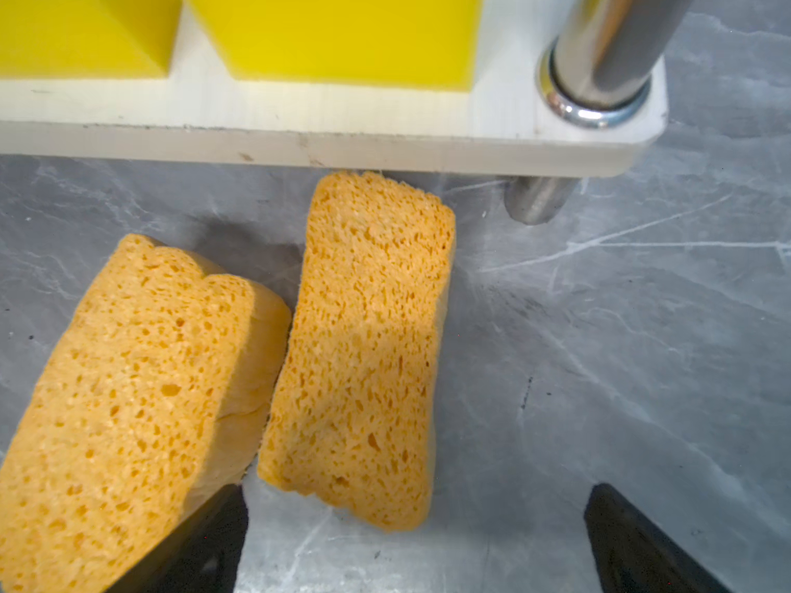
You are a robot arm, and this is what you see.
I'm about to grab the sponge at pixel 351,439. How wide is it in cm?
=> around 5.1 centimetres
